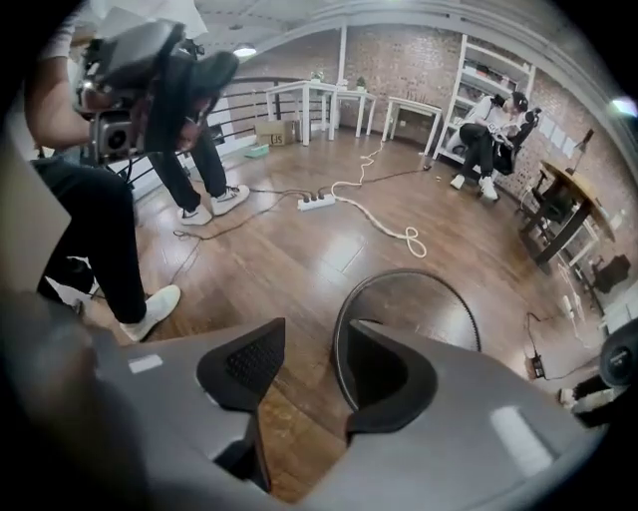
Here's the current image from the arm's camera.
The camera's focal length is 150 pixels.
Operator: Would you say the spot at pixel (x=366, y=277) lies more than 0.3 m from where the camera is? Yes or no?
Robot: Yes
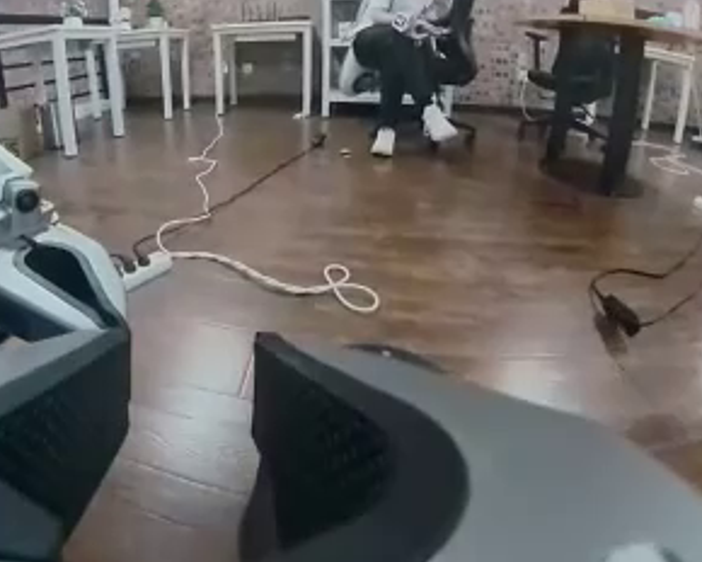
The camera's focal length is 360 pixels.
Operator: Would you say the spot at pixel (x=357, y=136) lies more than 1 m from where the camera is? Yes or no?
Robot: Yes
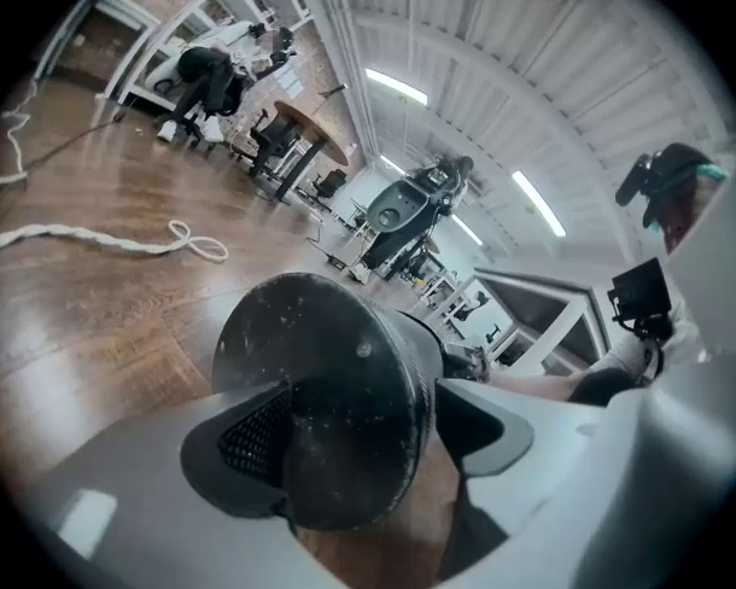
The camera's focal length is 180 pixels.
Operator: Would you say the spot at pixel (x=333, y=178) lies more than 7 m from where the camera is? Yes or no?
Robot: No
